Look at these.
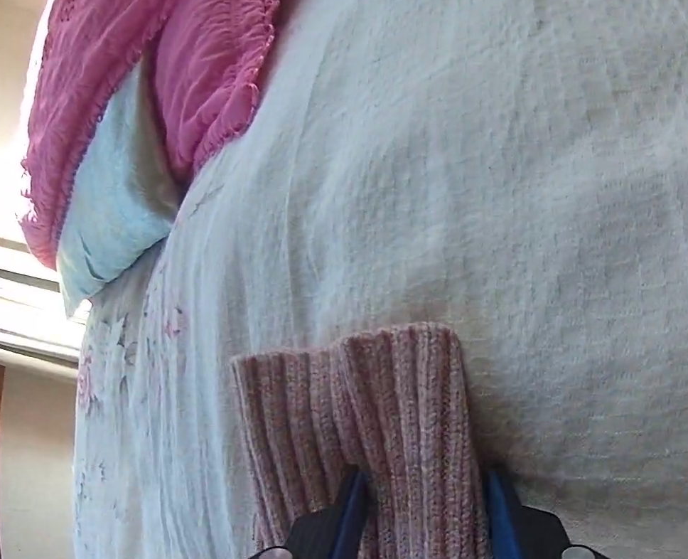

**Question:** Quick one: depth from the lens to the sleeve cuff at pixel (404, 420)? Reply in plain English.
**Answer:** Close to 10.2 centimeters.

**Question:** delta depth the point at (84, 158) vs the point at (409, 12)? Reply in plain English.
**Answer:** That's about 30.0 centimeters.

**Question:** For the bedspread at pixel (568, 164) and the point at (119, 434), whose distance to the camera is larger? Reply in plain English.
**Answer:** The point at (119, 434) sits farther back.

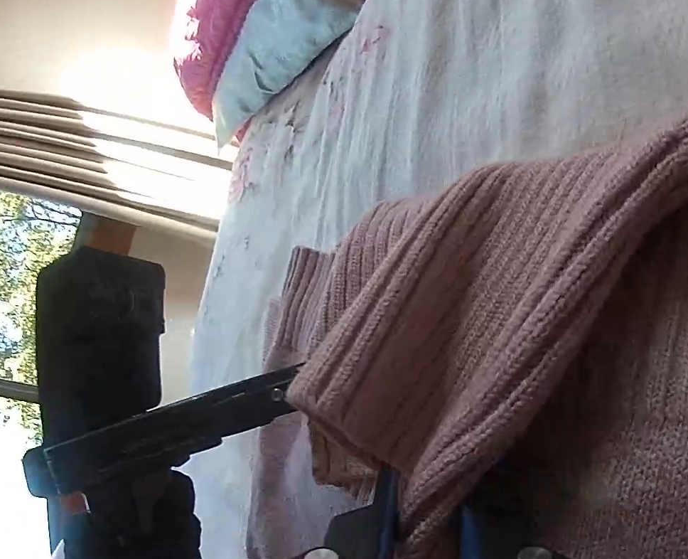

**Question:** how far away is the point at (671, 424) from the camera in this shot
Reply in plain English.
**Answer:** It's about 7.5 centimeters away.

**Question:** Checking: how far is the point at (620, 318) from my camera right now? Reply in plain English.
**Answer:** Depth: 9.7 centimeters.

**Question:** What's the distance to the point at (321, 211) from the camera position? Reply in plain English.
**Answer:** It's 41.0 centimeters away.

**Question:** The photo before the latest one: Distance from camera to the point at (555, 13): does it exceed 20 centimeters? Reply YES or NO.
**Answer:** NO

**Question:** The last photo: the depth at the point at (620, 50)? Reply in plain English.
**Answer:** The camera is 13.3 centimeters from the point at (620, 50).

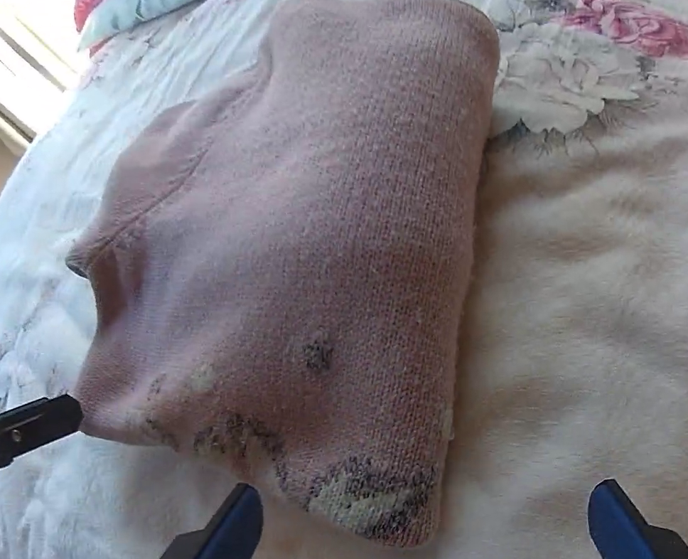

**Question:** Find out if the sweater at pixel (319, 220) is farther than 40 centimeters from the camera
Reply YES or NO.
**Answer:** NO

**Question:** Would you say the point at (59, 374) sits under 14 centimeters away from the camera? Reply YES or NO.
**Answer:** NO

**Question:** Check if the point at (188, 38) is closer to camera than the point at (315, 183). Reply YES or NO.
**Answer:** NO

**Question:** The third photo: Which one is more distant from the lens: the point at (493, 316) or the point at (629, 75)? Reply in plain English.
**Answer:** The point at (629, 75) is further.

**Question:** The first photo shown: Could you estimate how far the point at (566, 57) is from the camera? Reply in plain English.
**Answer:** It's 11.7 centimeters away.

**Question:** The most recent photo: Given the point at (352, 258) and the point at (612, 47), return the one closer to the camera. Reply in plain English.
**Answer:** The nearer one is the point at (352, 258).

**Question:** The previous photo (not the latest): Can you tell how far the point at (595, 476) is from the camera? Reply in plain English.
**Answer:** It's 8.9 centimeters away.

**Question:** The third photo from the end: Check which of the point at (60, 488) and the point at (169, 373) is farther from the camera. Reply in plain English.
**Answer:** It would be the point at (60, 488).

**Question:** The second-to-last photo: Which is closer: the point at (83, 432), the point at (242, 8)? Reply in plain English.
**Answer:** The point at (83, 432) is closer to the camera.

